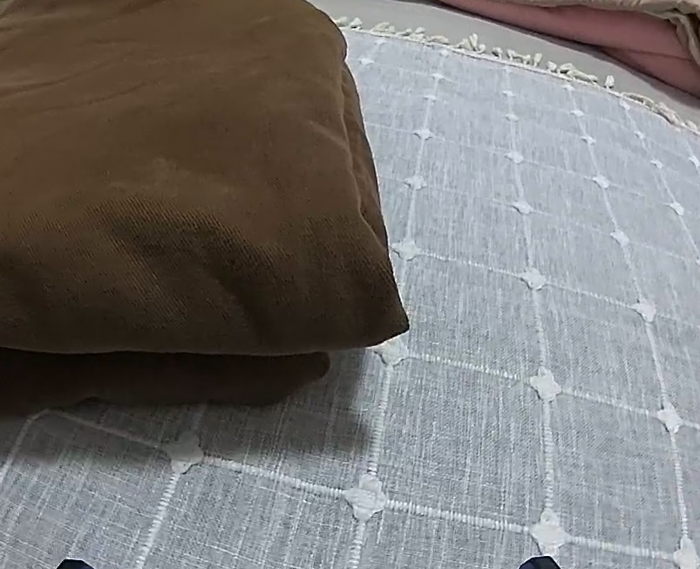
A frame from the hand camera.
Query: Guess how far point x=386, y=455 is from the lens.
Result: 17.7 cm.
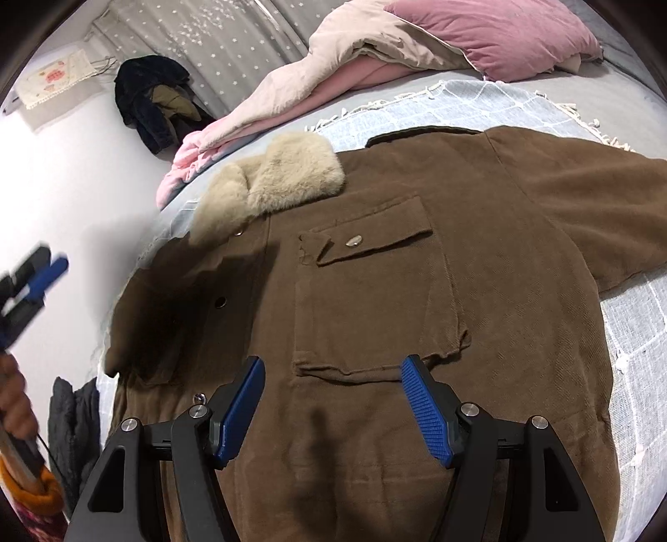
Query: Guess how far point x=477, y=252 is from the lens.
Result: 15.9 cm.
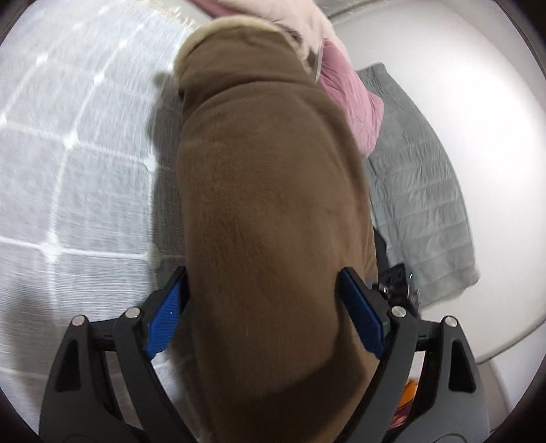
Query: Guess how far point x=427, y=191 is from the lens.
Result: 102.3 cm.
